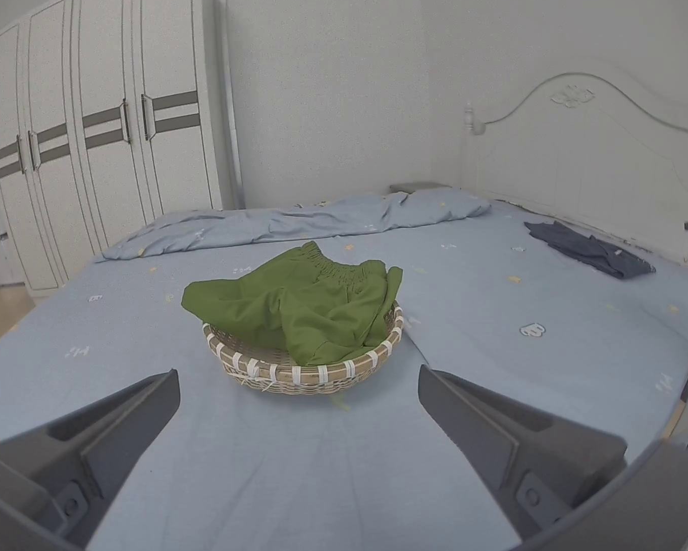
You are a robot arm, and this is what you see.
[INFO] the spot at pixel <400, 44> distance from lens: 5.1 ft
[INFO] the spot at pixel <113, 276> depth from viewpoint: 2.0 ft
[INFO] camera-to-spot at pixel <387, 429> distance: 0.9 ft
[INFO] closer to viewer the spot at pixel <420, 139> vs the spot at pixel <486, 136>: the spot at pixel <486, 136>
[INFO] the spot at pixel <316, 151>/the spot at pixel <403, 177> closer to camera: the spot at pixel <316, 151>
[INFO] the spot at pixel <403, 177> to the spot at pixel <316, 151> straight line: 2.4 ft
